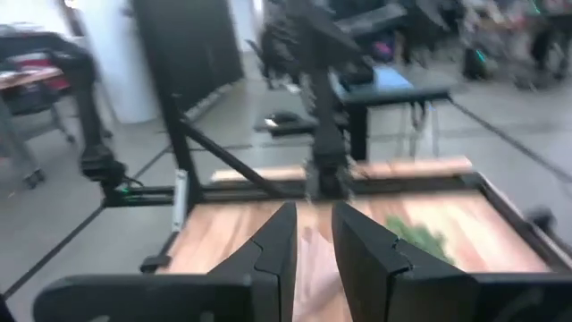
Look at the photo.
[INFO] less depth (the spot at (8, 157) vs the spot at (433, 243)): The spot at (433, 243)
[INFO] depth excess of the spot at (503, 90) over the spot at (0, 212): 1.66 metres
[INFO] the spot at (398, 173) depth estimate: 0.80 metres
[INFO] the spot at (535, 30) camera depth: 4.08 metres
